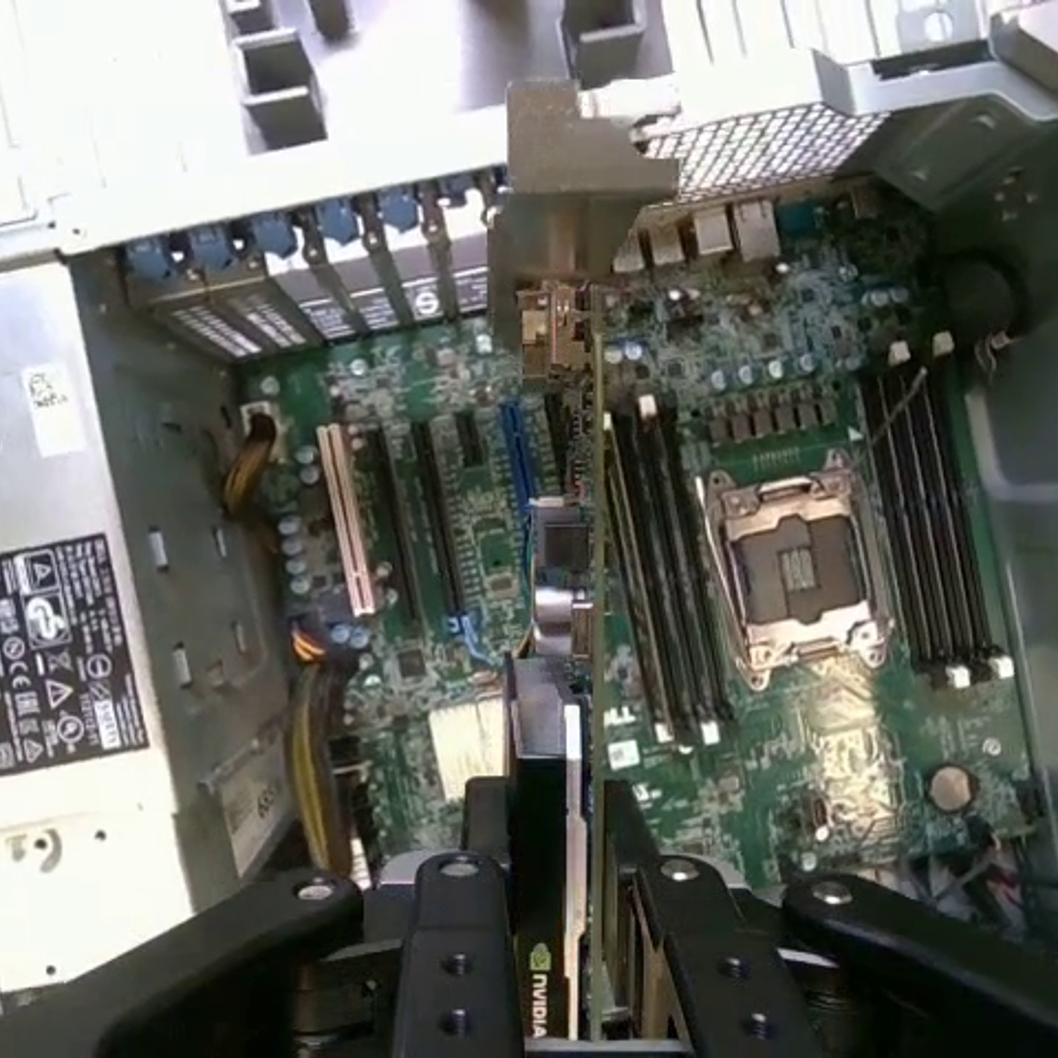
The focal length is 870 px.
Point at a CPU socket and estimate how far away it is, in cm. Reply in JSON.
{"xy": [792, 541], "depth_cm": 39.7}
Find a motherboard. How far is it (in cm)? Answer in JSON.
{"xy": [807, 699], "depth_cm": 39.9}
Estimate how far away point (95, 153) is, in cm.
41.5
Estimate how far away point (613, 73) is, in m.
0.408
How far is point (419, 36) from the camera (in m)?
0.407
